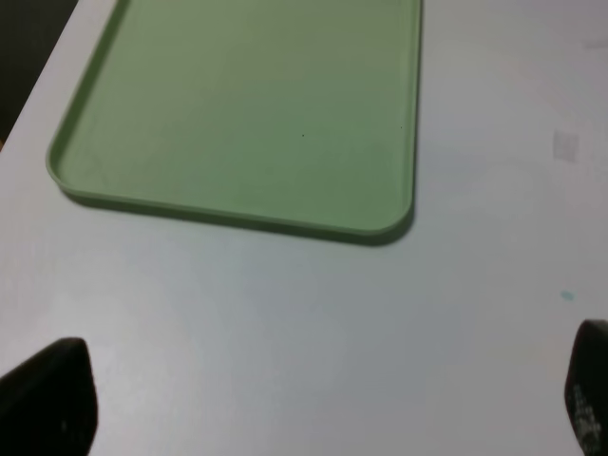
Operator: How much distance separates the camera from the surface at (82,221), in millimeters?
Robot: 400
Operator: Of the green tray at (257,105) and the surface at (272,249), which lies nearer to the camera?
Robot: surface at (272,249)
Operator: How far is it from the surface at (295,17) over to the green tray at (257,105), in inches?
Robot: 4
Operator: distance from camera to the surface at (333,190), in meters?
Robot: 0.42
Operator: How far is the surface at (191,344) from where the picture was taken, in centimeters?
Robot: 36
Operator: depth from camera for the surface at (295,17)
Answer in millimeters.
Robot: 525
